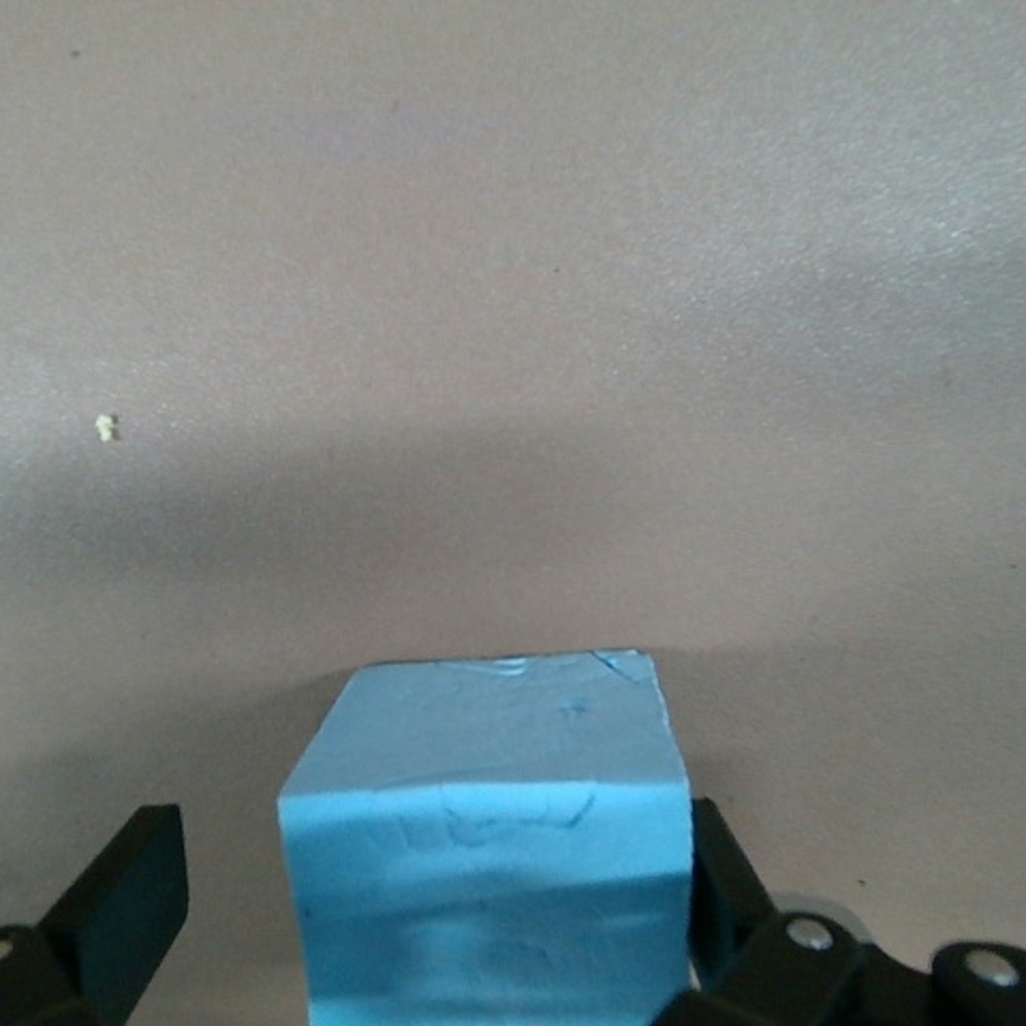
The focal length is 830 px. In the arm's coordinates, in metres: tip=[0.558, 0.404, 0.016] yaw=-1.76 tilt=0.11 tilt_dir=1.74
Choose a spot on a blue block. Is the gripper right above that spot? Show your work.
Blue block: at (486, 817)
Where the gripper would land: (429, 817)
Error right in the picture ≈ 0.015 m
Error up in the picture ≈ 0.024 m
Picture right, in the arm's axes = (cos(yaw), sin(yaw)) = (cos(-1.76), sin(-1.76)) = (-0.188, -0.982)
Picture up, in the arm's axes = (-sin(yaw), cos(yaw)) = (0.982, -0.188)
Move = error right * picture right + error up * picture up = 0.015 * (-0.188, -0.982) + 0.024 * (0.982, -0.188) = (0.021, -0.019) m
Target = tip + move = (0.558, 0.404) + (0.021, -0.019) = (0.579, 0.385) m
Distance to move = sqrt(0.021^2 + (-0.019)^2) = 0.028 m
Lined up (within 0.02 m)? 0.028 >= 0.02, so no
